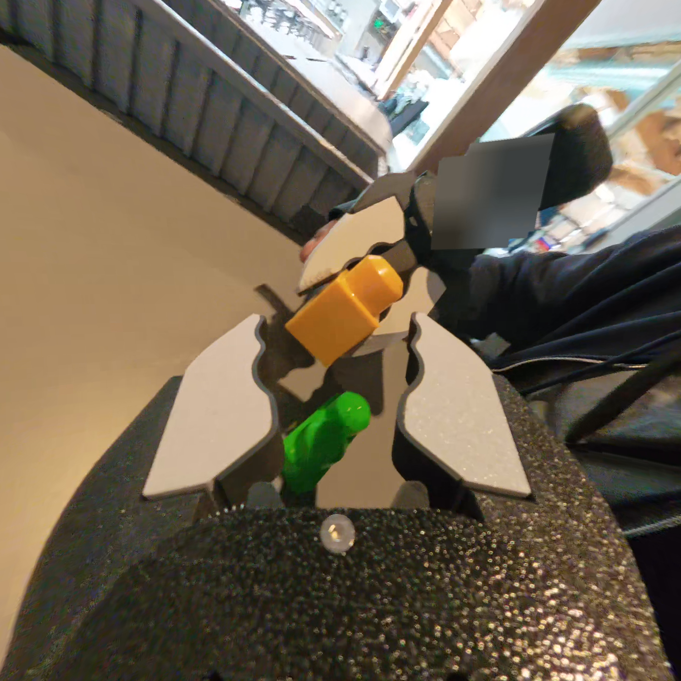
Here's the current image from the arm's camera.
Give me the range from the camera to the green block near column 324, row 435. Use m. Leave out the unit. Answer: 0.16
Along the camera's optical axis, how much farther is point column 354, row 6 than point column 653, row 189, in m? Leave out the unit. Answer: 1.18
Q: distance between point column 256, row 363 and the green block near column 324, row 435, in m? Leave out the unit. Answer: 0.08
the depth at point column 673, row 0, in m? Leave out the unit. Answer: 2.31
